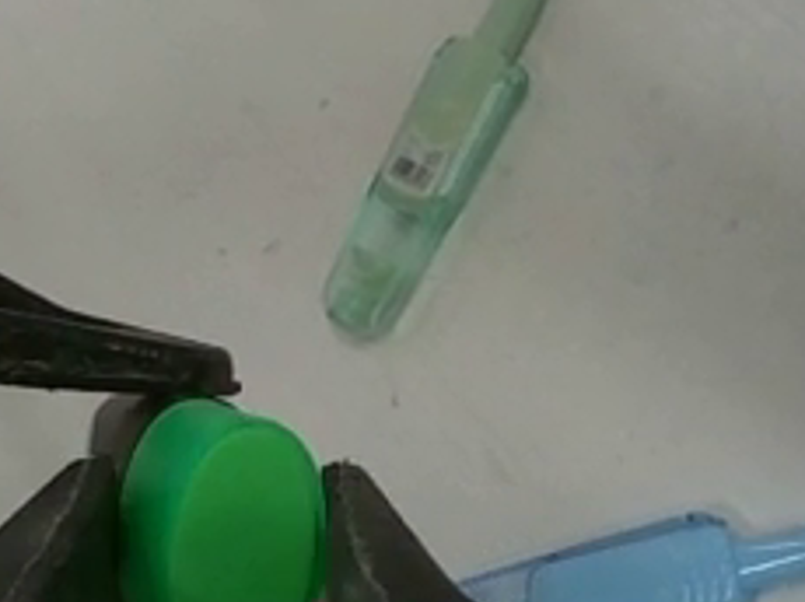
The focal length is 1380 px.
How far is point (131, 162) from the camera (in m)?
0.454
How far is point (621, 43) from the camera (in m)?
0.350
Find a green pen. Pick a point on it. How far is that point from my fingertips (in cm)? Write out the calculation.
Where the fingertips would meet: at (219, 491), depth ≈ 14.9 cm
Green pen: at (467, 99), depth ≈ 36.1 cm
Forward = object depth − fingertip depth = 36.1 − 14.9 = 21.2 cm
Right of the fingertips ≈ 5.6 cm
Down from the fingertips ≈ -7.9 cm
Distance = √(forward² + right² + down²) = √(21.2² + 5.6² + (-7.9)²) = 23.3 cm
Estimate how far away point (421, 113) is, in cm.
36.8
